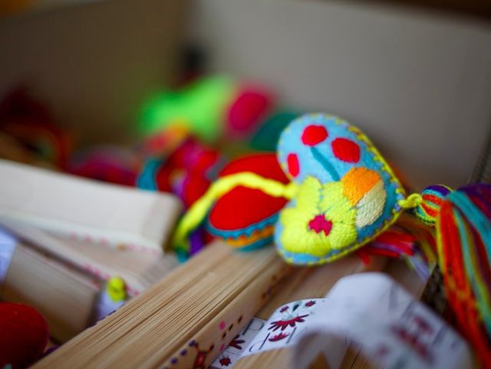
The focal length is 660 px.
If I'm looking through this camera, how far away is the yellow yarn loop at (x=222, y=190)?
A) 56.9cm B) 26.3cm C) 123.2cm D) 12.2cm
B)

